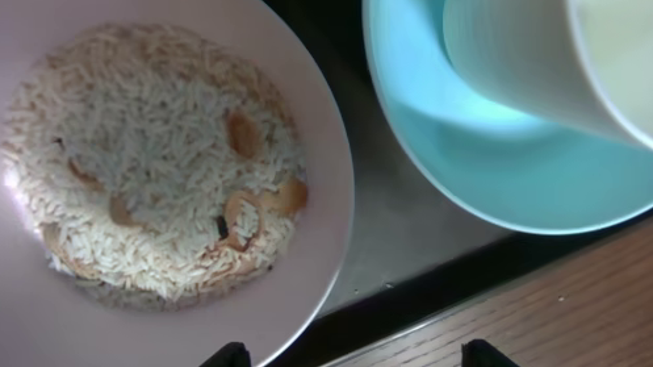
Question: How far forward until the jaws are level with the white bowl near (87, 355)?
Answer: 1.0 in

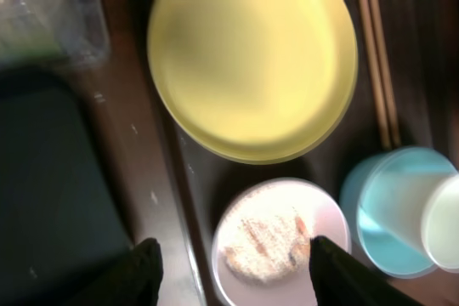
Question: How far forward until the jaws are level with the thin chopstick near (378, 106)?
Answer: 8.1 in

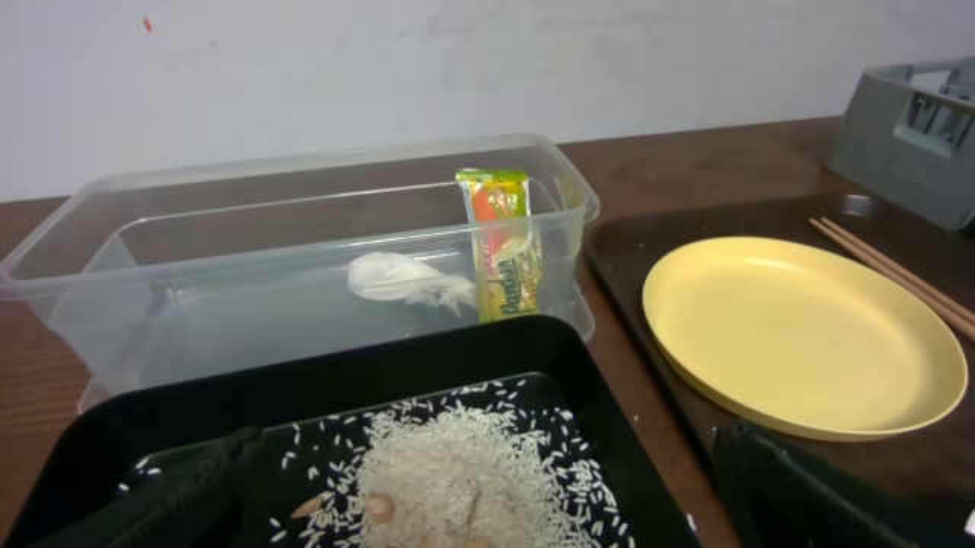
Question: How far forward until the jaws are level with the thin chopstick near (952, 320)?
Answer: 8.4 in

